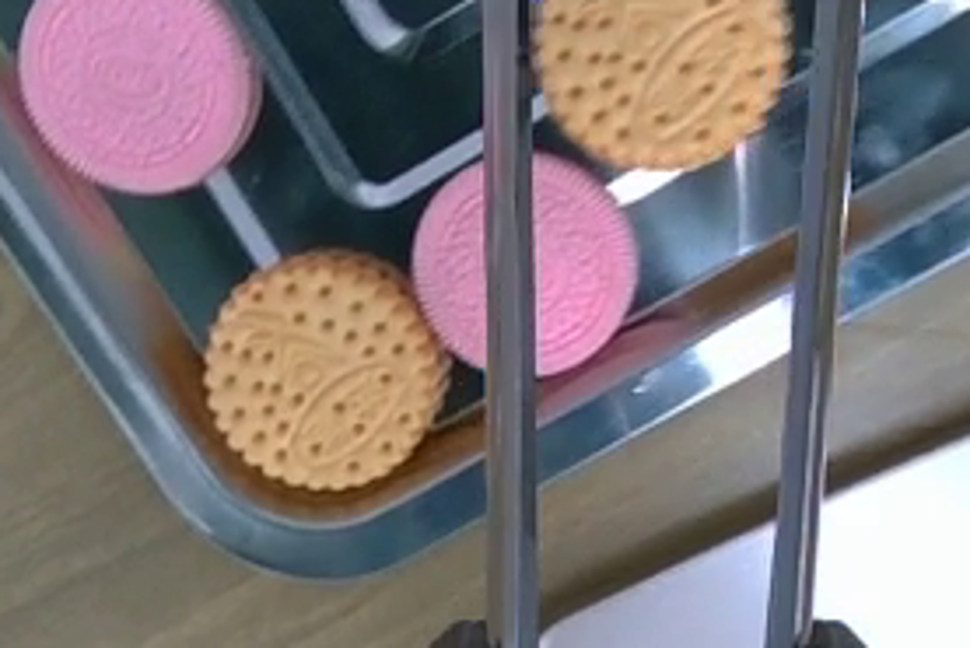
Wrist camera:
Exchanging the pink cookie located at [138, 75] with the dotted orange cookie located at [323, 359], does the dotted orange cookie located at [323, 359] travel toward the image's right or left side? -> left
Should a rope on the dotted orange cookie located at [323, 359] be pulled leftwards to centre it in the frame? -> no
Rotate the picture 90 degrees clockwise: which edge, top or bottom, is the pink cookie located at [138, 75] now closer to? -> top
